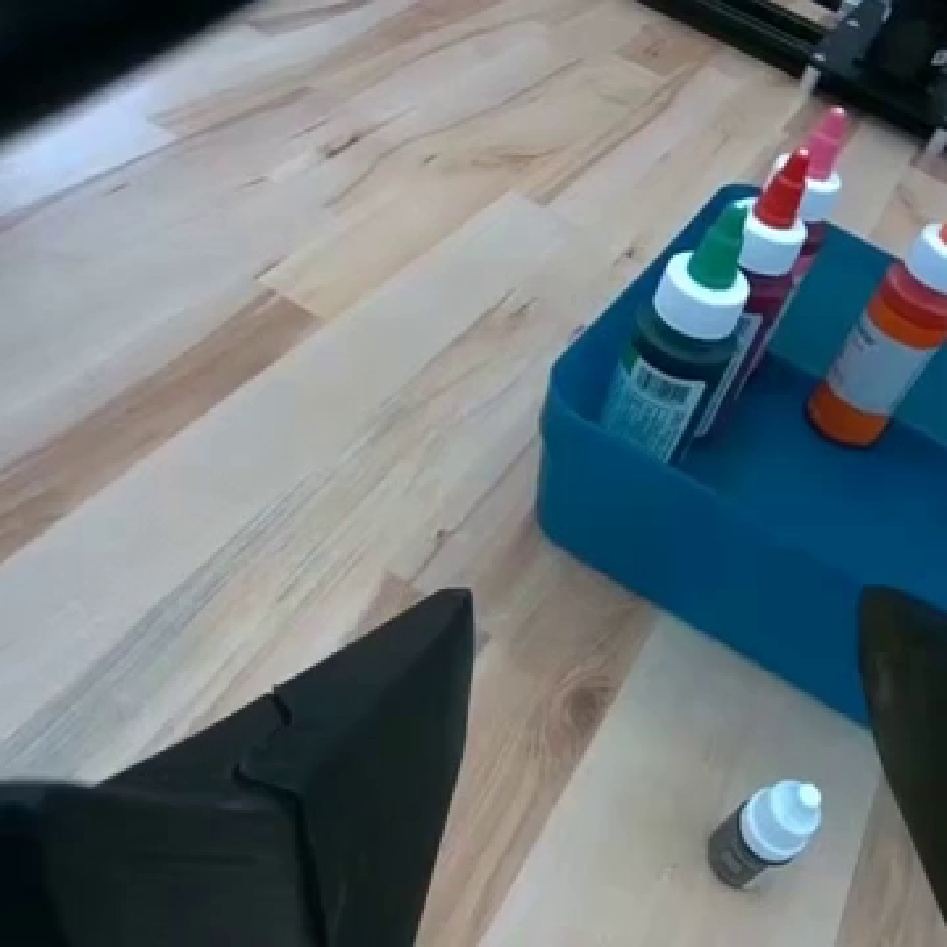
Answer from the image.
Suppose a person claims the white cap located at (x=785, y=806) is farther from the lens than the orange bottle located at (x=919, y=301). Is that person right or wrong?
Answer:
Wrong.
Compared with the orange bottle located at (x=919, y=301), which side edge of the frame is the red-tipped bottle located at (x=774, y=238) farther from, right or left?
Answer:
Right.
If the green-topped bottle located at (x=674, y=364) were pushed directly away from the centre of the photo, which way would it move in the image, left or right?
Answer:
Right.
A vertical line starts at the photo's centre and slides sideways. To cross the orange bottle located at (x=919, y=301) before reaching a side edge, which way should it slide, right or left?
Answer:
Right.
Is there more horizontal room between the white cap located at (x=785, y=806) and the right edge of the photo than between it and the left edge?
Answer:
No.
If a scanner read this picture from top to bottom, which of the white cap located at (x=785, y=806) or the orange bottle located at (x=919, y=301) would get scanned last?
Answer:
The white cap.
